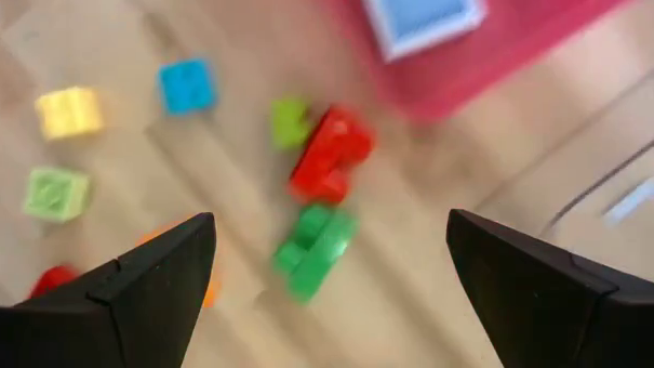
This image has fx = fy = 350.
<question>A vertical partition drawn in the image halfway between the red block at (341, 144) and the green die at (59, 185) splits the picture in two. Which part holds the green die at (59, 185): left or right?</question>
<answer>Left.</answer>
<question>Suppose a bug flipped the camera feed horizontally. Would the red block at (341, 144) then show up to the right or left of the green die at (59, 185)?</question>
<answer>Left.</answer>
